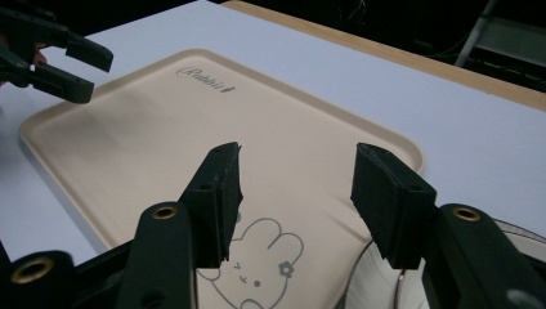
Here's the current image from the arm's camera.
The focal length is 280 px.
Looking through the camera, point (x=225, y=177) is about 80 millimeters away.
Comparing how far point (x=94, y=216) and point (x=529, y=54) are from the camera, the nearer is point (x=94, y=216).
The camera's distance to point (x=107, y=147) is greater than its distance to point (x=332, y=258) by 90 millimeters.
